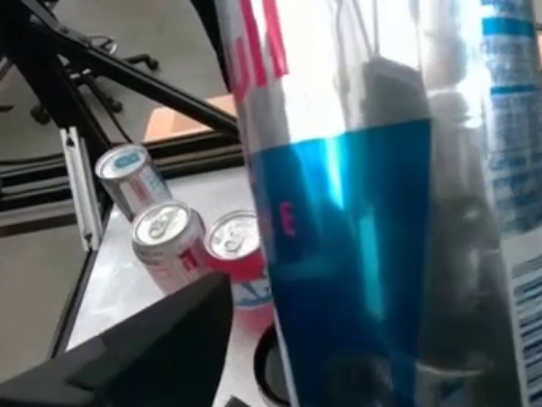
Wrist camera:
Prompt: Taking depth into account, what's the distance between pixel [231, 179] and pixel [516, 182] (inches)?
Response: about 23.3 in

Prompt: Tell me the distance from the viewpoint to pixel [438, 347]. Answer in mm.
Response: about 73 mm

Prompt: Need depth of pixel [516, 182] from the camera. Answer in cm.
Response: about 7.2 cm

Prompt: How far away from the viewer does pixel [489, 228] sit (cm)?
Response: about 7.1 cm

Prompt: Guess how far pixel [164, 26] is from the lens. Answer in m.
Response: about 3.079 m

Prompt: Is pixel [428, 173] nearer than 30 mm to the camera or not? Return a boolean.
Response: false

